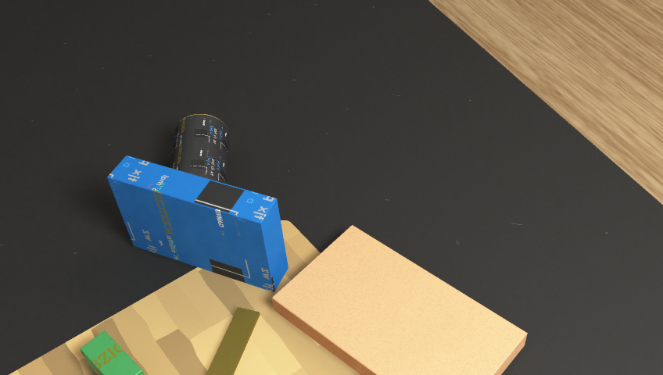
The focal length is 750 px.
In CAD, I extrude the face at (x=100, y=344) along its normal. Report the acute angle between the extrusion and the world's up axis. 0°.
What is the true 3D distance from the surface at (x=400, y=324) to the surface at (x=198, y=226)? 22.2 cm.
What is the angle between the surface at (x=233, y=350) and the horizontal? 0°.
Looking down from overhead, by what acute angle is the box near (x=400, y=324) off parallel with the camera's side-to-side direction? 42°.
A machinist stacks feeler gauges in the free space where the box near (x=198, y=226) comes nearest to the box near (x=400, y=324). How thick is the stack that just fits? 1.6 cm.
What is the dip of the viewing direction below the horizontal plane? 46°.
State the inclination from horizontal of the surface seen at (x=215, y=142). 44°.
